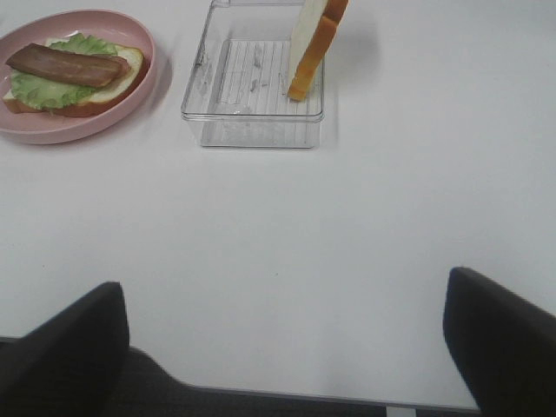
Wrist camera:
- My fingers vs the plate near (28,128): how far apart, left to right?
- Left: 249 mm
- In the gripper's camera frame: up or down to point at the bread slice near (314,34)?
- Up
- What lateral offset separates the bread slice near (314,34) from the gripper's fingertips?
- Right: 39 mm
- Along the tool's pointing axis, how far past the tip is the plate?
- 348 mm
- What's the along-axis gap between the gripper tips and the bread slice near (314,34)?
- 313 mm
